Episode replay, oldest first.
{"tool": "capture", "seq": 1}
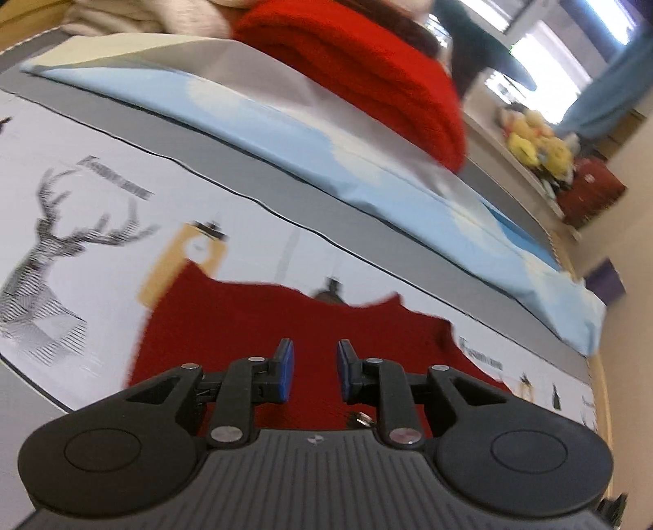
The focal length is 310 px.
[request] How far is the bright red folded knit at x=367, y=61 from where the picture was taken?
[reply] Its depth is about 45.4 centimetres.
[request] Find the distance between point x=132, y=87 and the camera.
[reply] I'd estimate 38.7 centimetres.
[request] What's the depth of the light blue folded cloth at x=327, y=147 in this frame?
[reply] Close to 53.2 centimetres.
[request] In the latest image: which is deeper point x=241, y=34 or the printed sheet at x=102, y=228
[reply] Point x=241, y=34 is the more distant one.
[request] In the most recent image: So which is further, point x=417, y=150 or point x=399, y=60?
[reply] Point x=417, y=150 is farther.
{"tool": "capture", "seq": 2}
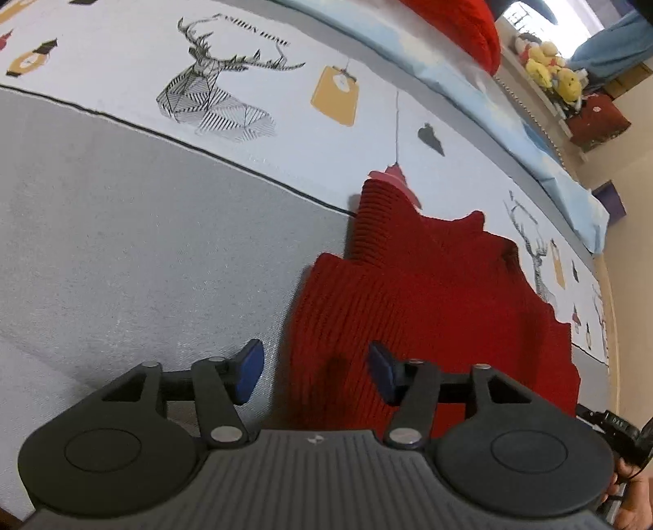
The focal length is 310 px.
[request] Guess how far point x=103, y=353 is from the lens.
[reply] Close to 16.0 centimetres.
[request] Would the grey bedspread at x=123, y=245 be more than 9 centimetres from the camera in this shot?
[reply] Yes
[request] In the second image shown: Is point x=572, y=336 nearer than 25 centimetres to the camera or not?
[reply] No
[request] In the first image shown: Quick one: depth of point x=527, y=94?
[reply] 138.0 centimetres from the camera.
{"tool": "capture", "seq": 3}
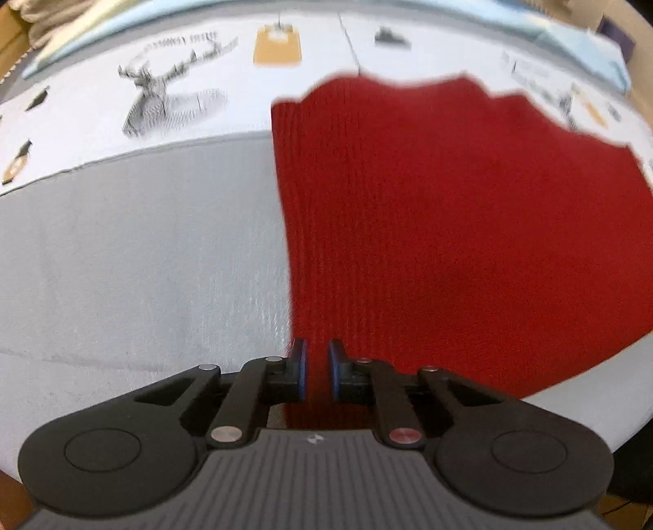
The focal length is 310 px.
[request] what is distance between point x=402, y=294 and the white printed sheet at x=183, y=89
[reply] The distance is about 33.2 centimetres.
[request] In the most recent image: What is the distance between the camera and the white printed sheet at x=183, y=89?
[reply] It's 29.0 centimetres away.
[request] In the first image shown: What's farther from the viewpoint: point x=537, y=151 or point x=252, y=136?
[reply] Point x=537, y=151 sits farther back.
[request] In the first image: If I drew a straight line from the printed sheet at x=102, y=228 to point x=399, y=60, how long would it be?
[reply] Around 55.6 centimetres.
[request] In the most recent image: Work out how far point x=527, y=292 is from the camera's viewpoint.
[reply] Depth: 19.7 centimetres.
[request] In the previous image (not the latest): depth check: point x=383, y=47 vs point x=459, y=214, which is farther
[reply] It's point x=383, y=47.
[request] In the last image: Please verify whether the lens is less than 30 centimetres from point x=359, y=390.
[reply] Yes
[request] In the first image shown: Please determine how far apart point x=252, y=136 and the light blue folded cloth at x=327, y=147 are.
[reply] It comes to 14.6 centimetres.
